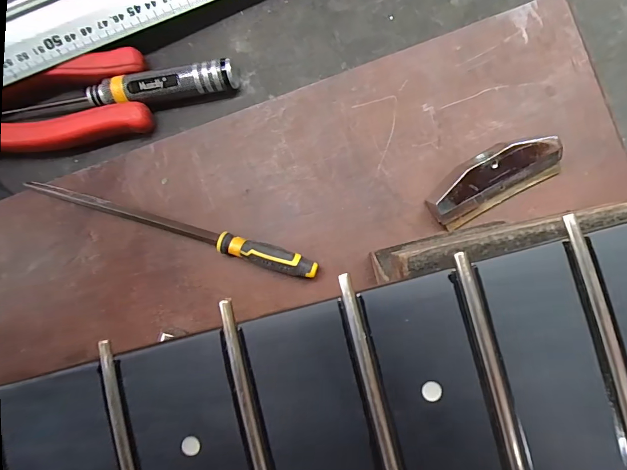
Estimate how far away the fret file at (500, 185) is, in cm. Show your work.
Edges: (430, 211), (560, 140)
Physical span: about 7.1 cm
Span in pixels = sqrt((560 - 430)^2 + (211 - 140)^2) = 148 px
Focal length: about 370 px
Depth = focal length * physical span / span in pixels = 370 * 7.1 / 148 = 17.8 cm
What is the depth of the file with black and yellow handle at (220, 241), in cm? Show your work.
Edges: (39, 183), (316, 274)
Physical span: about 14.9 cm
Span in pixels = sqrt((316 - 39)^2 + (274 - 183)^2) = 292 px
Depth = focal length * physical span / span in pixels = 370 * 14.9 / 292 = 18.9 cm
